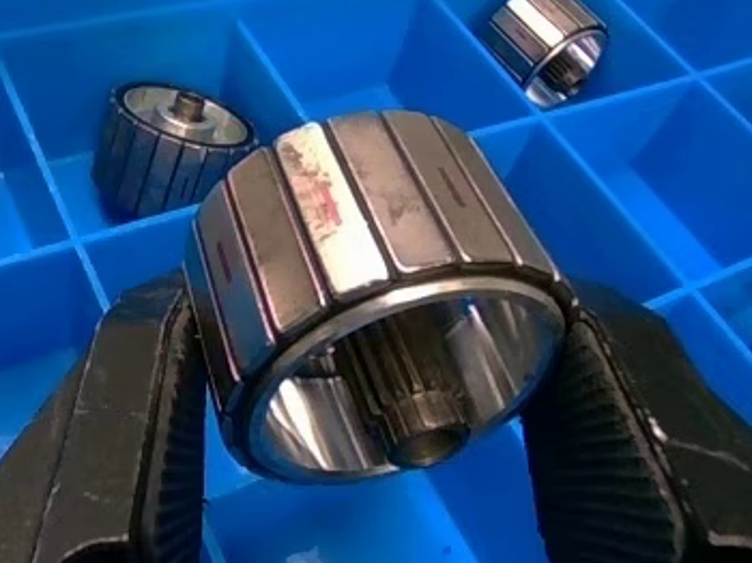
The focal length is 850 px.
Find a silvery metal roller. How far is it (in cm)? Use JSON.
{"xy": [544, 35], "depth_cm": 21.7}
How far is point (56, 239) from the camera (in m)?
0.156
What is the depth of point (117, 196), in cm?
18.4
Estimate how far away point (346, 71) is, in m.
0.221
